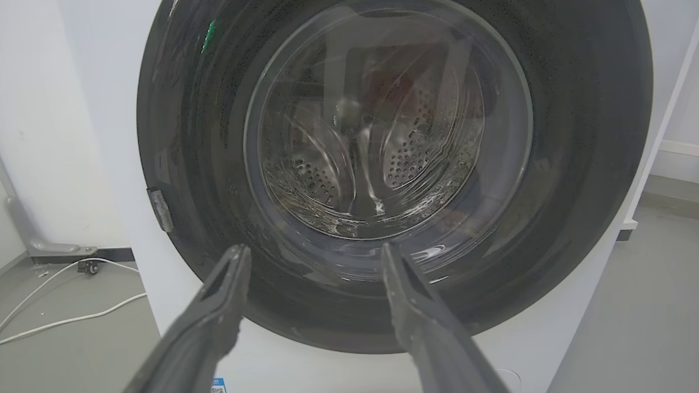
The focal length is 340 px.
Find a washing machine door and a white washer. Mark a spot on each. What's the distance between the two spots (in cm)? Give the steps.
Washing machine door: at (573, 167), depth ~ 33.4 cm
White washer: at (112, 133), depth ~ 34.3 cm
Difference in the image plane ~ 47.0 cm
Depth difference = 34.3 - 33.4 = 0.9 cm
Total distance = sqrt(difference in the image plane**2 + depth difference**2) = sqrt(47.0**2 + 0.9**2) = 47.0 cm
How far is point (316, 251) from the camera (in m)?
0.442
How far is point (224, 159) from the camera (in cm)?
35.5
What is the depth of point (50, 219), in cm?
102.0
